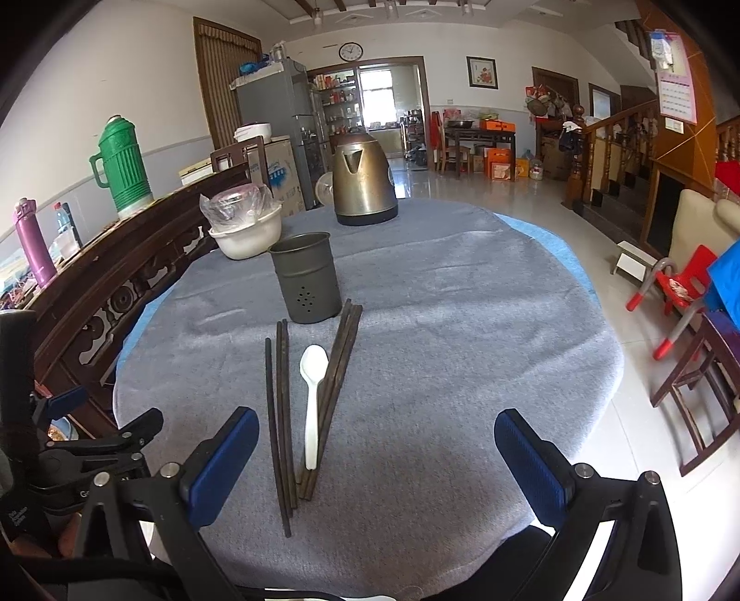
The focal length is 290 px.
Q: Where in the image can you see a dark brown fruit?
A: Not in this picture
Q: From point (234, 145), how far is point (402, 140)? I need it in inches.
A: 144.4
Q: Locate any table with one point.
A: (486, 324)
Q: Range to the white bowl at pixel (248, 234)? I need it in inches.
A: 21.2
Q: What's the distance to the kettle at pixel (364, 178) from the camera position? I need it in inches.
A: 22.3
